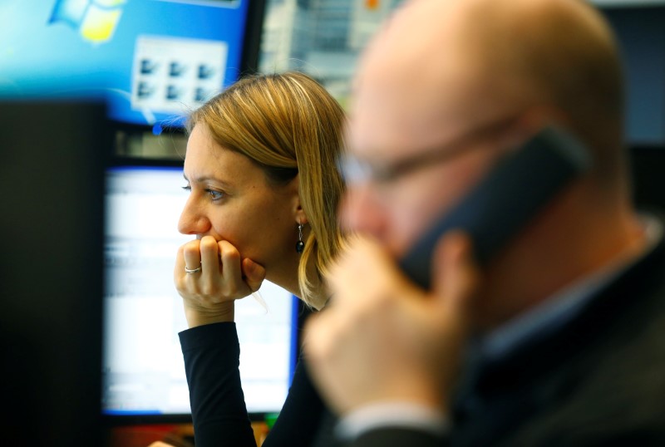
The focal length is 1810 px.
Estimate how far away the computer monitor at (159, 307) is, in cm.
200.0
